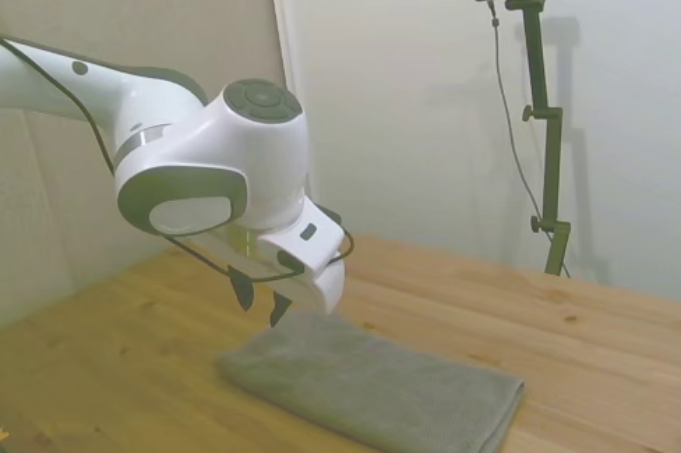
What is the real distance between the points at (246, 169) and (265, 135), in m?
0.04
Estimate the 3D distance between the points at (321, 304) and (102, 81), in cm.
31.9
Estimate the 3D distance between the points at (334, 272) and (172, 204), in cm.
19.9
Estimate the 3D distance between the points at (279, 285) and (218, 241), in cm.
8.7
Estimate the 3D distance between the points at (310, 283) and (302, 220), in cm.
7.2
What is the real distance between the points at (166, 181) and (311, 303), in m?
0.24
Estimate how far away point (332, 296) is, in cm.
58.6
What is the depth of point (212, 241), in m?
0.64
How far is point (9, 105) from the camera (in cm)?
47.2
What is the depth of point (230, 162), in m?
0.47
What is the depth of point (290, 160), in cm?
49.2
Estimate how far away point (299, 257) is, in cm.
54.3
